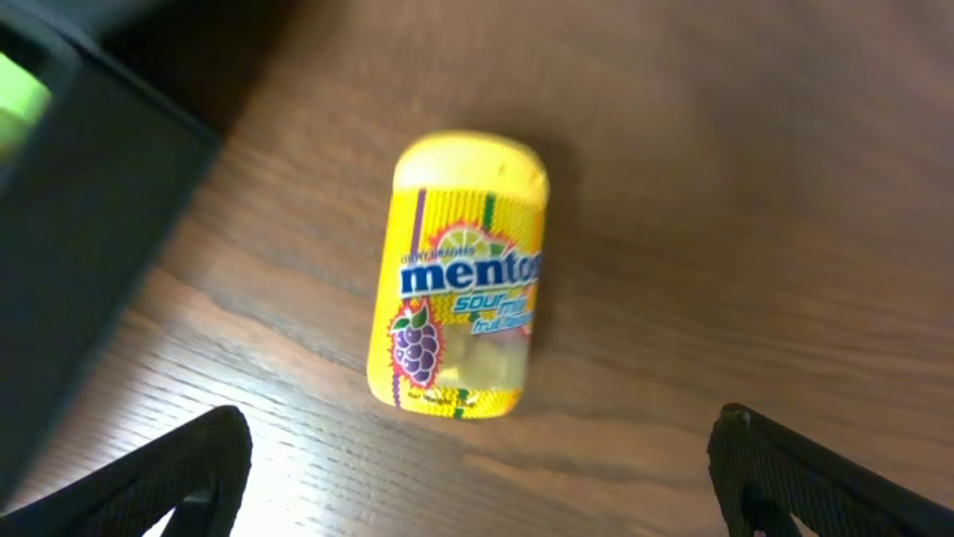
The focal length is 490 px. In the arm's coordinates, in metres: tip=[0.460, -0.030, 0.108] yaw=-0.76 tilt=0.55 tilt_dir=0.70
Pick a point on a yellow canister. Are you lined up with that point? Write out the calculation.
Yellow canister: at (449, 352)
Going straight down, the gripper lands at: (461, 398)
Error right in the picture: about -0.004 m
Error up in the picture: about 0.014 m
Picture right, in the arm's axes = (cos(yaw), sin(yaw)) = (cos(-0.76), sin(-0.76)) = (0.725, -0.689)
Picture up, in the arm's axes = (-sin(yaw), cos(yaw)) = (0.689, 0.725)
Move = error right * picture right + error up * picture up = -0.004 * (0.725, -0.689) + 0.014 * (0.689, 0.725) = (0.007, 0.013) m
New position = tip + move = (0.460, -0.030) + (0.007, 0.013) = (0.467, -0.017) m
Distance to move = sqrt(0.007^2 + 0.013^2) = 0.015 m
Lined up (within 0.02 m)? 0.015 < 0.02, so yes
